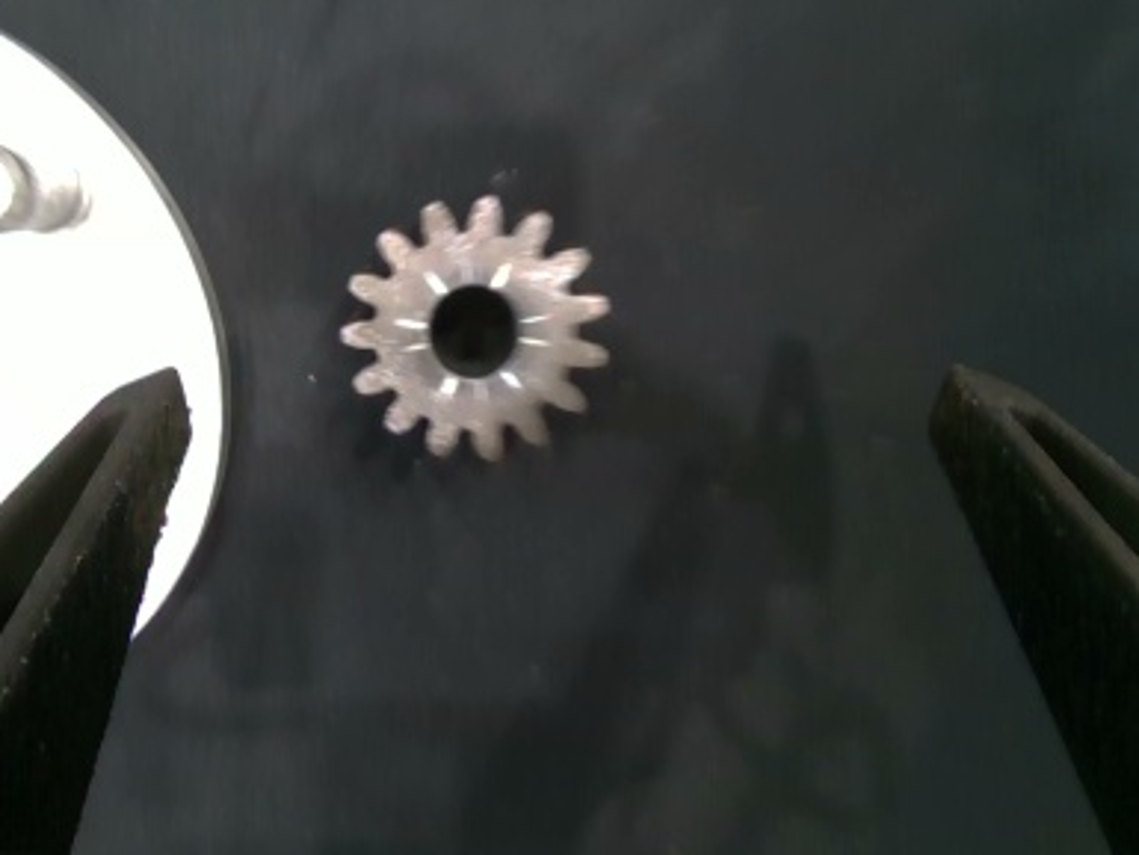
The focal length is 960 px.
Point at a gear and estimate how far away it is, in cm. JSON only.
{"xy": [468, 332], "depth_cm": 16.1}
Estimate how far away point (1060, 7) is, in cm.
16.8
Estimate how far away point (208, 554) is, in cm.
18.9
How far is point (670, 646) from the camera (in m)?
0.197
